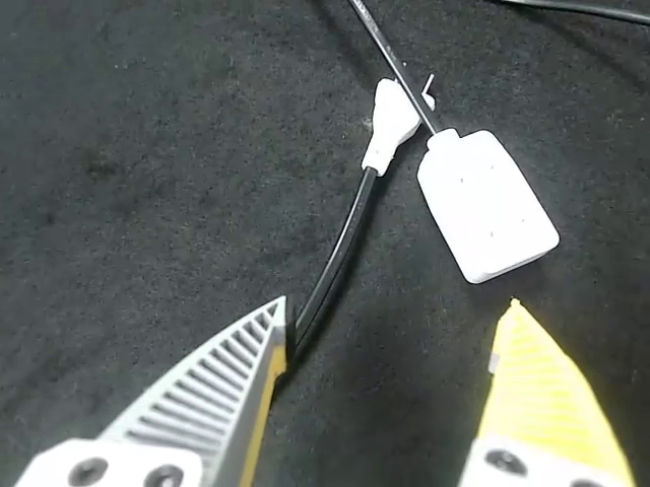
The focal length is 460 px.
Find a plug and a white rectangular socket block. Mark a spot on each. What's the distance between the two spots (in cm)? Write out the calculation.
Plug: at (396, 119), depth ≈ 18.1 cm
White rectangular socket block: at (495, 225), depth ≈ 15.3 cm
Difference across the image ≈ 5.1 cm
Depth difference = 18.1 - 15.3 = 2.8 cm
Straight-line distance = √(difference across the image² + depth difference²) = √(5.1² + 2.8²) = 5.8 cm
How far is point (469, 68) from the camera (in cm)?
20.1
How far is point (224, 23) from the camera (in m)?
0.218
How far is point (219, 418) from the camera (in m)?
0.086
